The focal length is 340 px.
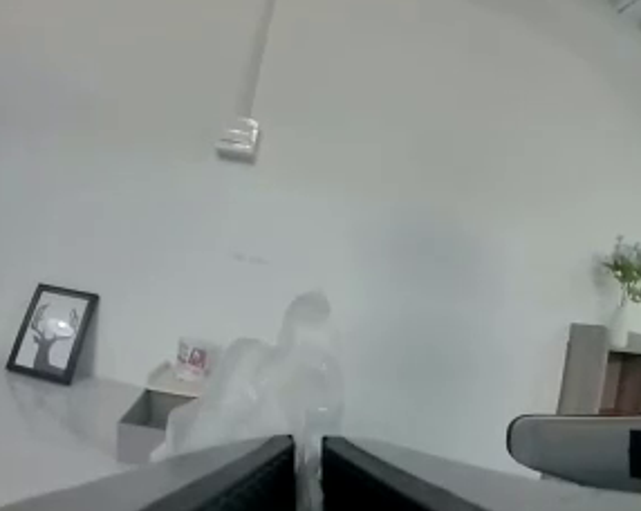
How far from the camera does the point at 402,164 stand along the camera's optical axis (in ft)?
2.67

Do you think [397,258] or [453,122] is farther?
[453,122]

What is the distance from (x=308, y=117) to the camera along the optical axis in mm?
786

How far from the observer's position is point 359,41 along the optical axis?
33.24 inches

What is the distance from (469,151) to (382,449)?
0.92m

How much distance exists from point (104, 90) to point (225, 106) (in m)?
0.31

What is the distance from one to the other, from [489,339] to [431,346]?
17.2 centimetres

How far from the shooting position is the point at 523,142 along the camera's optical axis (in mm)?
905

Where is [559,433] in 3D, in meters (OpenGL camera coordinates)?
(0.102, -0.074, -0.116)

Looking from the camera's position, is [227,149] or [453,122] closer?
[227,149]

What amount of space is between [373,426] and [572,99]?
1240 mm

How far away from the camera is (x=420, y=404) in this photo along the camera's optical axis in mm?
750

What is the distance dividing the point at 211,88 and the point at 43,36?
0.55 metres

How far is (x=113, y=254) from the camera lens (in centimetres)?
66.6

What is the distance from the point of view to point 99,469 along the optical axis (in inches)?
12.70

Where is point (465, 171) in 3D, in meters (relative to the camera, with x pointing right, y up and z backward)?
(0.380, 0.224, -0.848)

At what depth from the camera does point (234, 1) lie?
0.80 meters

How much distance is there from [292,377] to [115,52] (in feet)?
3.19

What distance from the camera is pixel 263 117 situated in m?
0.77

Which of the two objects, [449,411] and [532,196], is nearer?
[449,411]

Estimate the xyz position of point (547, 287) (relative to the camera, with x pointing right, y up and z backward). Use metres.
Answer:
(0.644, -0.086, -0.859)
